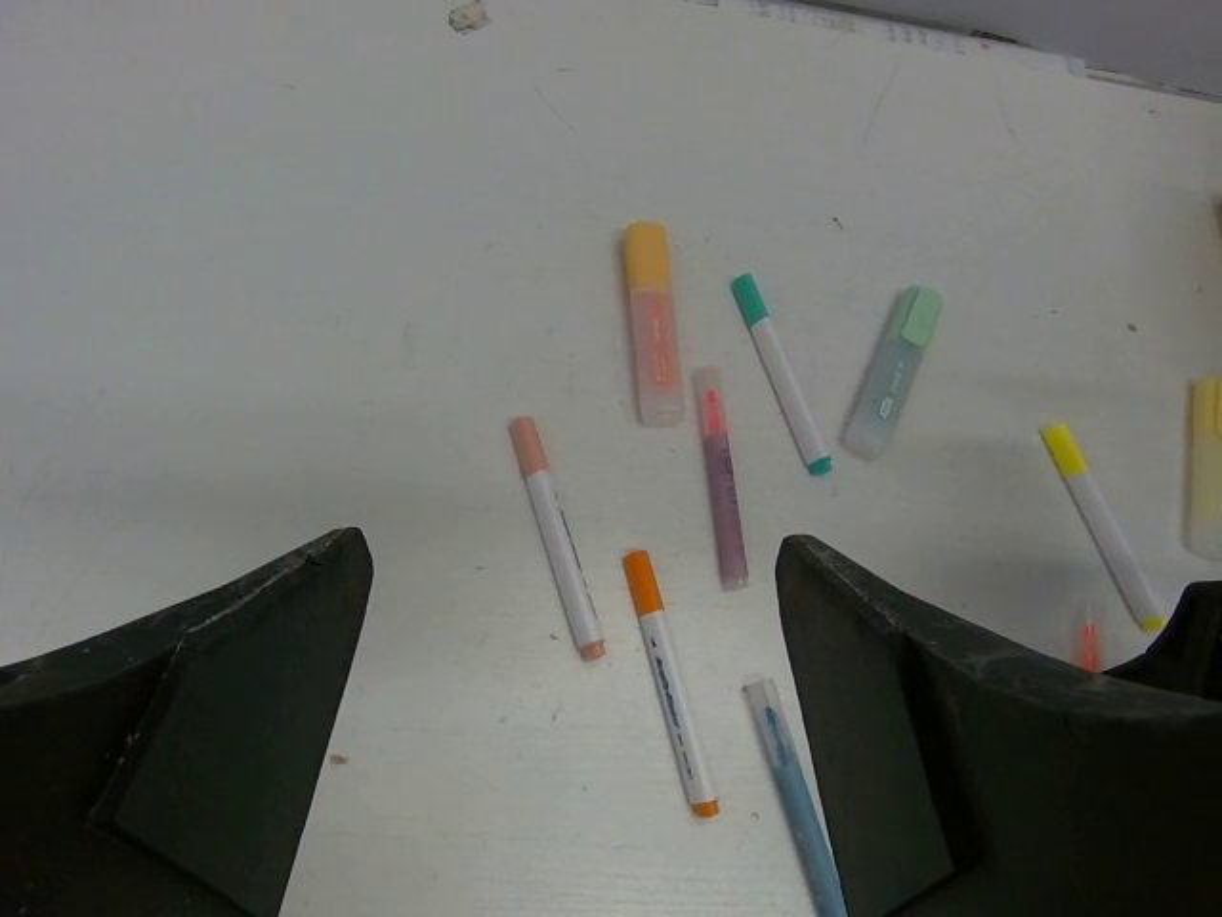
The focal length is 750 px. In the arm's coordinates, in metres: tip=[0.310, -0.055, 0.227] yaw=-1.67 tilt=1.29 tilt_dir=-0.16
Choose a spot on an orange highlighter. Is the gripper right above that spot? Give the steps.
Orange highlighter: pixel (646, 249)
Spot straight below the gripper: (494, 681)
Gap right in the picture ≈ 0.068 m
Gap up in the picture ≈ 0.231 m
Picture right, in the arm's axes = (cos(yaw), sin(yaw)) = (cos(-1.67), sin(-1.67)) = (-0.099, -0.995)
Picture up, in the arm's axes = (-sin(yaw), cos(yaw)) = (0.995, -0.099)
Move = gap right * picture right + gap up * picture up = 0.068 * (-0.099, -0.995) + 0.231 * (0.995, -0.099) = (0.223, -0.091) m
Goal = tip + move = (0.310, -0.055) + (0.223, -0.091) = (0.533, -0.146) m
Length of the move = sqrt(0.223^2 + (-0.091)^2) = 0.241 m
Lined up (within 0.02 m)? 0.241 >= 0.02, so no
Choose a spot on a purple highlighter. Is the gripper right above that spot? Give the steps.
Purple highlighter: pixel (728, 526)
Spot straight below the gripper: (494, 681)
Gap right in the picture ≈ 0.113 m
Gap up in the picture ≈ 0.079 m
Picture right, in the arm's axes = (cos(yaw), sin(yaw)) = (cos(-1.67), sin(-1.67)) = (-0.099, -0.995)
Picture up, in the arm's axes = (-sin(yaw), cos(yaw)) = (0.995, -0.099)
Move = gap right * picture right + gap up * picture up = 0.113 * (-0.099, -0.995) + 0.079 * (0.995, -0.099) = (0.067, -0.120) m
Goal = tip + move = (0.310, -0.055) + (0.067, -0.120) = (0.377, -0.175) m
Length of the move = sqrt(0.067^2 + (-0.120)^2) = 0.137 m
Lined up (within 0.02 m)? 0.137 >= 0.02, so no
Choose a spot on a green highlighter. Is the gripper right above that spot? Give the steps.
Green highlighter: pixel (913, 319)
Spot straight below the gripper: (494, 681)
Gap right in the picture ≈ 0.227 m
Gap up in the picture ≈ 0.205 m
Picture right, in the arm's axes = (cos(yaw), sin(yaw)) = (cos(-1.67), sin(-1.67)) = (-0.099, -0.995)
Picture up, in the arm's axes = (-sin(yaw), cos(yaw)) = (0.995, -0.099)
Move = gap right * picture right + gap up * picture up = 0.227 * (-0.099, -0.995) + 0.205 * (0.995, -0.099) = (0.182, -0.246) m
Goal = tip + move = (0.310, -0.055) + (0.182, -0.246) = (0.492, -0.301) m
Length of the move = sqrt(0.182^2 + (-0.246)^2) = 0.306 m
Lined up (within 0.02 m)? 0.306 >= 0.02, so no
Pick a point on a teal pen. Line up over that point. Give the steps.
Teal pen: pixel (760, 692)
Spot straight below the gripper: (494, 681)
Gap right in the picture ≈ 0.127 m
Gap up in the picture ≈ -0.001 m
Picture right, in the arm's axes = (cos(yaw), sin(yaw)) = (cos(-1.67), sin(-1.67)) = (-0.099, -0.995)
Picture up, in the arm's axes = (-sin(yaw), cos(yaw)) = (0.995, -0.099)
Move = gap right * picture right + gap up * picture up = 0.127 * (-0.099, -0.995) + (-0.001) * (0.995, -0.099) = (-0.014, -0.126) m
Goal = tip + move = (0.310, -0.055) + (-0.014, -0.126) = (0.296, -0.181) m
Length of the move = sqrt((-0.014)^2 + (-0.126)^2) = 0.127 m
Lined up before the move (within 0.02 m)? 0.127 >= 0.02, so no
